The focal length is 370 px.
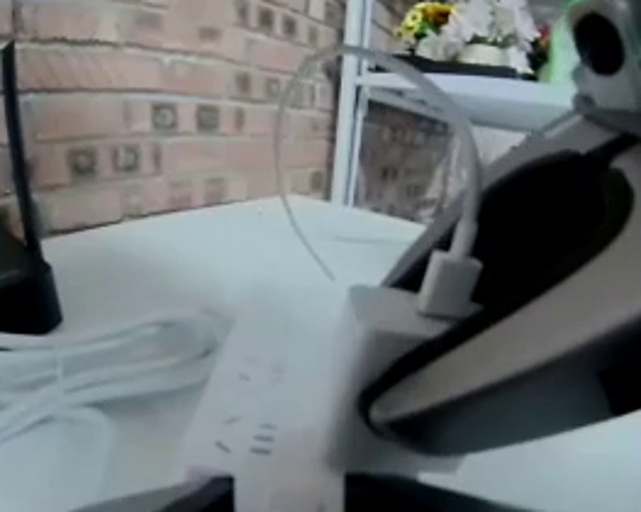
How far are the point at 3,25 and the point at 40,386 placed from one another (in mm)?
413

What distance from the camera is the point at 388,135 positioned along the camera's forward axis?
1.053m

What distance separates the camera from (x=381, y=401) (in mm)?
90

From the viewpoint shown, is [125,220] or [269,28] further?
[269,28]

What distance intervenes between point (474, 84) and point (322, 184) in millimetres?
377

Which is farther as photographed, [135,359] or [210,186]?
[210,186]

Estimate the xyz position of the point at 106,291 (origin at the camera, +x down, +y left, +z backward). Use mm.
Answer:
(28, 185, -282)

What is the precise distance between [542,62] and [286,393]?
85.4 cm

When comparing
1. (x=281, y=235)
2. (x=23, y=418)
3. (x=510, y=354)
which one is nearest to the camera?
(x=510, y=354)

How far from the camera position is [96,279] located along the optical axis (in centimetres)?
30.2

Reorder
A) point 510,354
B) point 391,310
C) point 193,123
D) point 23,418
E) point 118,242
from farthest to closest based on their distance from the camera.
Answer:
point 193,123, point 118,242, point 23,418, point 391,310, point 510,354

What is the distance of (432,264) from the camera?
9.4 cm

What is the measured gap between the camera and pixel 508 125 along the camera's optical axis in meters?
1.031

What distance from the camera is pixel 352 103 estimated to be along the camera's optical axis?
760mm

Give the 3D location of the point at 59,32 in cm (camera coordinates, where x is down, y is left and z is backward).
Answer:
(-27.8, 29.8, -34.3)

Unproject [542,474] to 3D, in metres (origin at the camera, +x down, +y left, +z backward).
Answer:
(0.106, -0.116, -0.155)

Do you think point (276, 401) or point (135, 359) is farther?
point (135, 359)

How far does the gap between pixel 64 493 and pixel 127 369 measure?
71 mm

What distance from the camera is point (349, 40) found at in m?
0.720

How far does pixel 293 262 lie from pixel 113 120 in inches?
12.30

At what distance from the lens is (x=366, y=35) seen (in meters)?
0.729

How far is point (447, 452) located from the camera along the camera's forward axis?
8.4 cm

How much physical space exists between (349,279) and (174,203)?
0.334 metres
